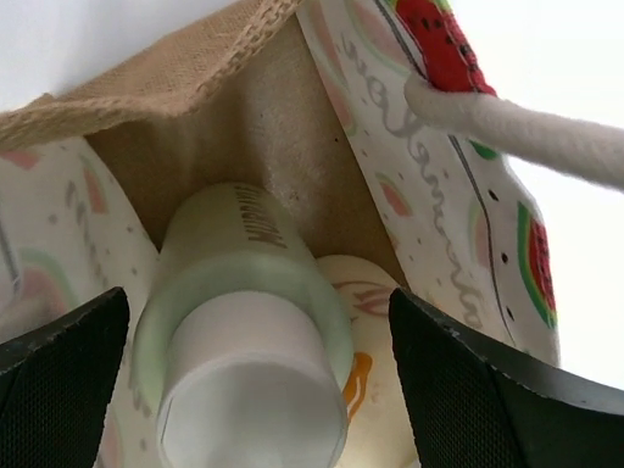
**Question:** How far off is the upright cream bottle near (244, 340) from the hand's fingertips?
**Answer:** ~3.5 cm

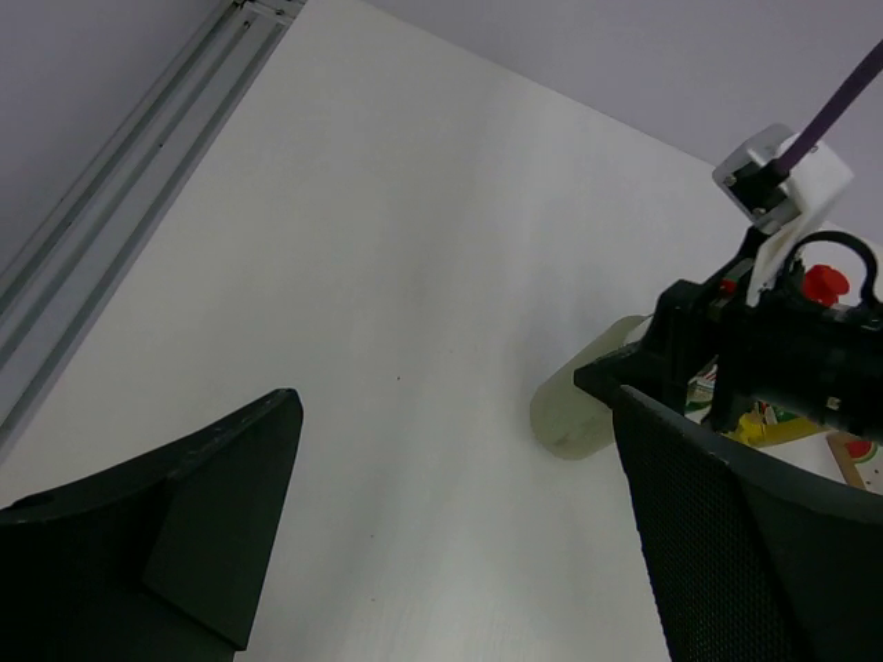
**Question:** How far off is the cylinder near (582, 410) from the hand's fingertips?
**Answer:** ~25.1 cm

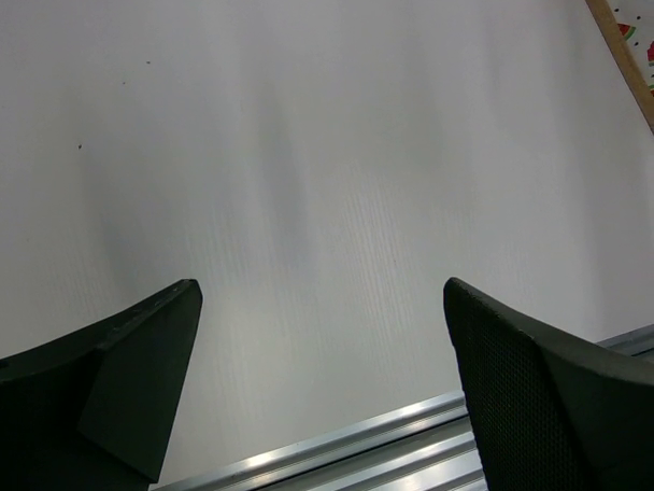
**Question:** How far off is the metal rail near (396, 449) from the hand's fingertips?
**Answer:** ~28.1 cm

